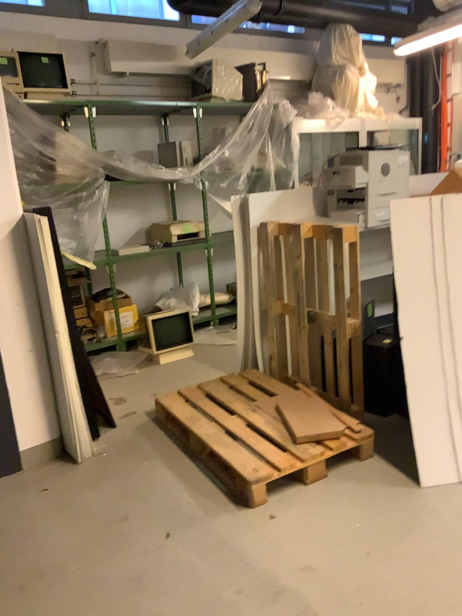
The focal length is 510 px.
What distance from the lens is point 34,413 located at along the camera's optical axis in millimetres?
2938

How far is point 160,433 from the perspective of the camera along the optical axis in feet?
10.5

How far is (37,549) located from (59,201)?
2.81m

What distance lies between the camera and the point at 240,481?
2.48 meters

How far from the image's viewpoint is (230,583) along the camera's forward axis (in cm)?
198

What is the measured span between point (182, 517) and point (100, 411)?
1188 millimetres

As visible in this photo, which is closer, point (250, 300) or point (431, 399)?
point (431, 399)

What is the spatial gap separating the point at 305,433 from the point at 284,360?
0.93m

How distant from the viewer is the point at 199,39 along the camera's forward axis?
183 inches

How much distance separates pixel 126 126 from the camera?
4639mm

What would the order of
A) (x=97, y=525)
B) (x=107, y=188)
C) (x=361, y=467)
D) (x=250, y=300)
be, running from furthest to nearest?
(x=107, y=188) > (x=250, y=300) > (x=361, y=467) > (x=97, y=525)

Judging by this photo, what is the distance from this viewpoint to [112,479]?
9.02ft

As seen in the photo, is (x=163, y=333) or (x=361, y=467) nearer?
(x=361, y=467)

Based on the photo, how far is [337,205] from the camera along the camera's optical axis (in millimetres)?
3582

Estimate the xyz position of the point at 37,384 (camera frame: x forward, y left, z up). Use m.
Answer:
(2.93, 1.10, -0.44)

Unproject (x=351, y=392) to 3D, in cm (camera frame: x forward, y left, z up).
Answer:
(313, -73, -51)

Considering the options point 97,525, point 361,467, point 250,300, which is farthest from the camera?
point 250,300

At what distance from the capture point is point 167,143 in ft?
16.1

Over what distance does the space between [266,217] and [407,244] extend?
4.26 feet

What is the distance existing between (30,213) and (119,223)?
1.88 meters

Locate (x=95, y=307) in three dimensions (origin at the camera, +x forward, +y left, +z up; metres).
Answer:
(4.76, 1.26, 0.00)

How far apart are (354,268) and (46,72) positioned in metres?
3.09

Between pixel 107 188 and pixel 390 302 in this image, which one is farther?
pixel 107 188
